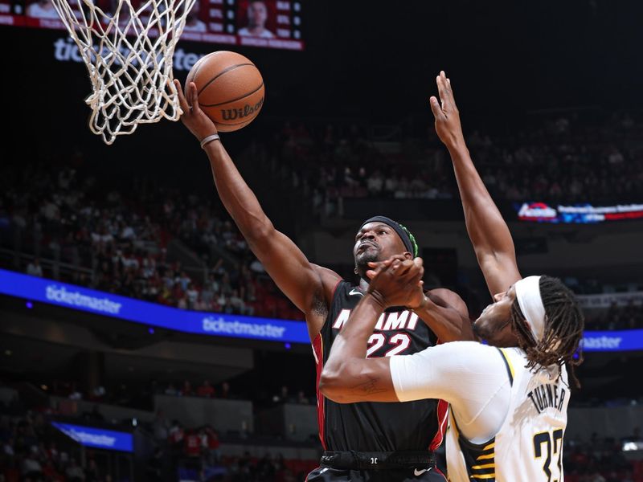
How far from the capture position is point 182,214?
21.4 meters

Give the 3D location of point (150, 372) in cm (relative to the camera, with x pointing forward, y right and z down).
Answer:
(2034, -394, 303)

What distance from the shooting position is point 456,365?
7.91ft

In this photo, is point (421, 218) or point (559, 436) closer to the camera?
point (559, 436)

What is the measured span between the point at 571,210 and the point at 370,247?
2012 centimetres

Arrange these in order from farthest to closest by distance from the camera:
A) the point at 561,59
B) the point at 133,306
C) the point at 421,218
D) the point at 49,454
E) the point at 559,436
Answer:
the point at 561,59
the point at 421,218
the point at 133,306
the point at 49,454
the point at 559,436

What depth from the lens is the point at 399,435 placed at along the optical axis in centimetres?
329

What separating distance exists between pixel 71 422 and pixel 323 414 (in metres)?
12.2

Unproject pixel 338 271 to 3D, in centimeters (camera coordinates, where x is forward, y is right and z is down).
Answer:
(2119, 41, 74)

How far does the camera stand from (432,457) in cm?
333

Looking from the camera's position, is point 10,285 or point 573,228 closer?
point 10,285

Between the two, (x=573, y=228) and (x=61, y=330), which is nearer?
(x=61, y=330)

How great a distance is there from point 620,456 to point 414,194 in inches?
313

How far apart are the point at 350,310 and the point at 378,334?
0.15m

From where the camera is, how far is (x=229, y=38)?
1886 cm

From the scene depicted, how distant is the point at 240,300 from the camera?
1836cm

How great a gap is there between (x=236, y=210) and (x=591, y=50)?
23824mm

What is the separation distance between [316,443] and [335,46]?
11.8 m

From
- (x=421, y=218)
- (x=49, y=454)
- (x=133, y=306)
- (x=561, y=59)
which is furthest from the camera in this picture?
(x=561, y=59)

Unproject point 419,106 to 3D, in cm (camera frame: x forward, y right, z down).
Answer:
(2561, 283, -391)

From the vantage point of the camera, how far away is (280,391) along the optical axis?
828 inches

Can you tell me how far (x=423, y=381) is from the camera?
7.95 feet

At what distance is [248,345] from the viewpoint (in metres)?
18.4
